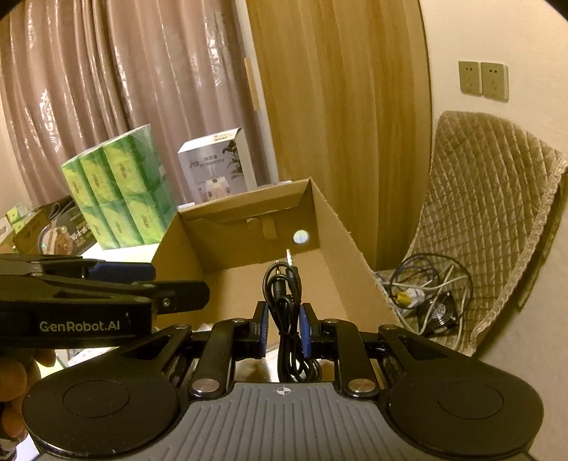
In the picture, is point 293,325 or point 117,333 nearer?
point 117,333

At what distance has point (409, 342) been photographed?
0.076 meters

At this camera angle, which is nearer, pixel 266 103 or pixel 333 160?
pixel 266 103

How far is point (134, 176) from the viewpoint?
478 millimetres

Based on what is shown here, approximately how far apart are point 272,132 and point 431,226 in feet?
1.734

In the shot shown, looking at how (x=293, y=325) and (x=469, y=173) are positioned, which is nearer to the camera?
(x=293, y=325)

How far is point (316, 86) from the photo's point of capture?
0.596 m

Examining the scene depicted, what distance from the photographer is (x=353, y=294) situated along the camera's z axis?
10.69 inches

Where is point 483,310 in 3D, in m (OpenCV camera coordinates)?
(0.471, 0.151, 0.479)

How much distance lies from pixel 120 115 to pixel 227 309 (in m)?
1.426

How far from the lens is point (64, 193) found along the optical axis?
139.9 centimetres

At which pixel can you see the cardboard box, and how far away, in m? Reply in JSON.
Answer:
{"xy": [341, 227], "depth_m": 0.264}

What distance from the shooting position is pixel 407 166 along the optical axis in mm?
755

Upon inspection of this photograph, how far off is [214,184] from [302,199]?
10.10 inches

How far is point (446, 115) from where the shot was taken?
0.541m

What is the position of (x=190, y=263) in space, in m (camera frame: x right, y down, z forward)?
(-0.142, 0.028, 0.391)

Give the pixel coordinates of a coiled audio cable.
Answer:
(284, 284)

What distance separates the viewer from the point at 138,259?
0.538 meters

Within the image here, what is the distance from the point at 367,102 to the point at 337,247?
0.541m
